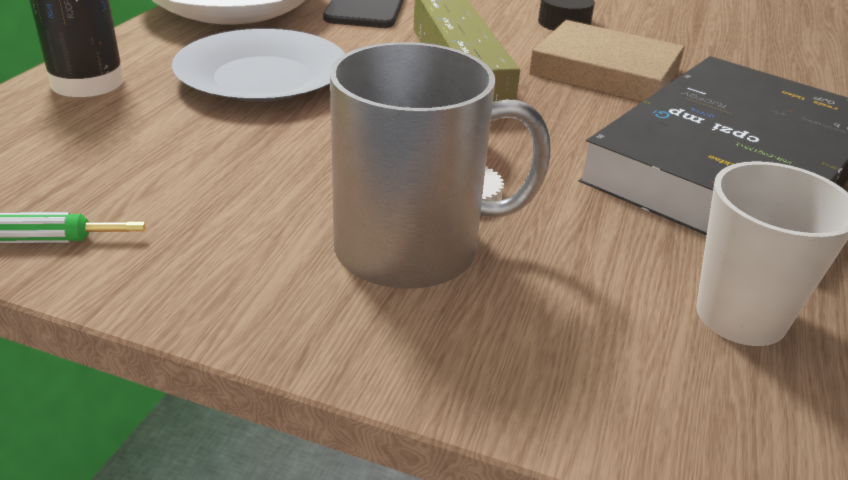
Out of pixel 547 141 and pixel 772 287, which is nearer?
pixel 772 287

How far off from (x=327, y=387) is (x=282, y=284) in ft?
0.27

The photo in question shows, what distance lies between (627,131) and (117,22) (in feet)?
2.92

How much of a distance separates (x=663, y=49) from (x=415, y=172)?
1.275ft

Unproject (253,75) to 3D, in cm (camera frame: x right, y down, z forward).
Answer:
(-14.1, -13.6, 65.0)

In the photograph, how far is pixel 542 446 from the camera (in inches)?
13.93

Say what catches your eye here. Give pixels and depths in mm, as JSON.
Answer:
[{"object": "book", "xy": [714, 135], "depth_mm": 540}, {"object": "plate", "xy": [257, 64], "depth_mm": 668}]

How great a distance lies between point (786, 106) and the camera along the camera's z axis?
0.58m

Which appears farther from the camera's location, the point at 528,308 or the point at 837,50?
the point at 837,50

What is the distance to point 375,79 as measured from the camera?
17.70 inches

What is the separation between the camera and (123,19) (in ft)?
3.83

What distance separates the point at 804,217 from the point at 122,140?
1.459 feet

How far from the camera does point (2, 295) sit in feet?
1.37

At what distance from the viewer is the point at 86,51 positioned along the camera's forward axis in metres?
0.59

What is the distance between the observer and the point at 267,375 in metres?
0.38

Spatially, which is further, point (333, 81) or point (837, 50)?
point (837, 50)

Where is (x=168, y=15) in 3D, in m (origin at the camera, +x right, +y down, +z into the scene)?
(-0.248, -0.218, 0.761)

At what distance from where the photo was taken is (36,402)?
1188 millimetres
